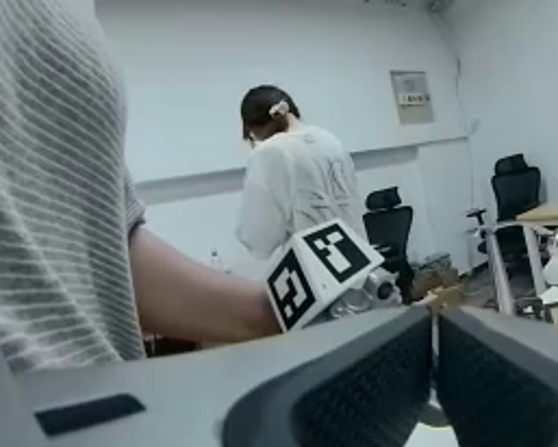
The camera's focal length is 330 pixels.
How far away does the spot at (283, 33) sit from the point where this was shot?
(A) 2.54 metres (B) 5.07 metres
(A) 2.54 metres
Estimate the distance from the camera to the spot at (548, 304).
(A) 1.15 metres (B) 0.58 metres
(B) 0.58 metres
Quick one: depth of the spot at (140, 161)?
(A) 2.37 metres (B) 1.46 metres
(A) 2.37 metres
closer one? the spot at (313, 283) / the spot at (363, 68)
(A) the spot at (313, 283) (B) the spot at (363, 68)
(A) the spot at (313, 283)
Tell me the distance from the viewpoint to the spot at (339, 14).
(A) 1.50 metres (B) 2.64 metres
(B) 2.64 metres
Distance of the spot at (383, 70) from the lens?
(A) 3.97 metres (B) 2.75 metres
(B) 2.75 metres
